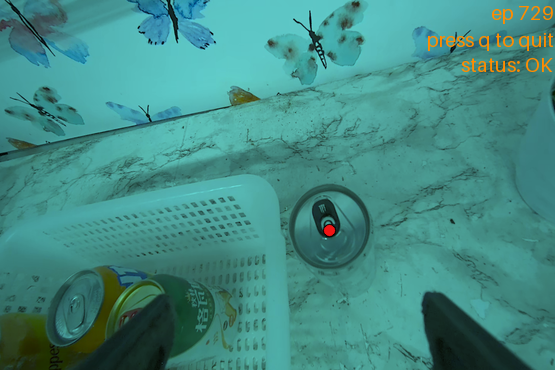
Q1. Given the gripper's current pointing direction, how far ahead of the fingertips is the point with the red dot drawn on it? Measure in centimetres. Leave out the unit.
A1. 7.0

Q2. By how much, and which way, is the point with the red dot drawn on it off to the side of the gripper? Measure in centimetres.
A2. right 2.3

